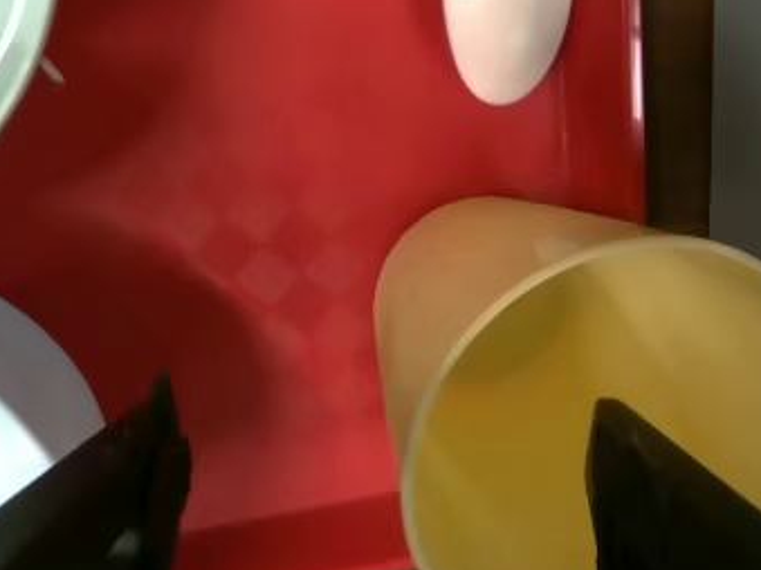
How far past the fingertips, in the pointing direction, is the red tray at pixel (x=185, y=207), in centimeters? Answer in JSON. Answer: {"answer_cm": 8.8}
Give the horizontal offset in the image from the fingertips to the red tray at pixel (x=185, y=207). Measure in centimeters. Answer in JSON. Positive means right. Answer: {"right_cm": -4.9}
